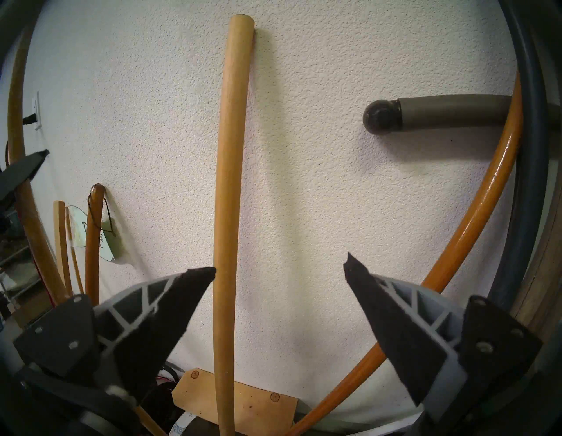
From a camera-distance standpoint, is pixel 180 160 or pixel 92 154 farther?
pixel 92 154

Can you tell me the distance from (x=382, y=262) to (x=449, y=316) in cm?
26.8

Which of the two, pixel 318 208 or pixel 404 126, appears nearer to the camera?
pixel 404 126

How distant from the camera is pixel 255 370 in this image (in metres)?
0.533

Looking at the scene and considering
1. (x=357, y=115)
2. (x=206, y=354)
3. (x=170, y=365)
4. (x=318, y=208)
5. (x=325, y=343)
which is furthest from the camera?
(x=170, y=365)

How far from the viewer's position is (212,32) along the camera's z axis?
10.00 inches

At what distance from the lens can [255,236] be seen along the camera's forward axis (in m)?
0.359

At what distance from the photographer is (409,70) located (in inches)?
8.24

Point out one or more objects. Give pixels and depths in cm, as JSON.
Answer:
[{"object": "plain wooden stick", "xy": [227, 213], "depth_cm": 26.0}]

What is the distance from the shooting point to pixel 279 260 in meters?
0.363

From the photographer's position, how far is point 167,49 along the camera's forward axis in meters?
0.280

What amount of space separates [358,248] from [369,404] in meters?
0.488

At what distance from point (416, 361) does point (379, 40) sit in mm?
292

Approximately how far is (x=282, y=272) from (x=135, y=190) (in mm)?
334

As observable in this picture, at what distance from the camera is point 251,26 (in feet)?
0.736

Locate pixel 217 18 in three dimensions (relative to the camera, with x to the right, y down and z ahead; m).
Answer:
(-0.081, -0.263, 0.244)

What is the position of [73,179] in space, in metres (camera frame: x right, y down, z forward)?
(-0.540, -0.090, 0.475)

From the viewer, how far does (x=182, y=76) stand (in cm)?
29.0
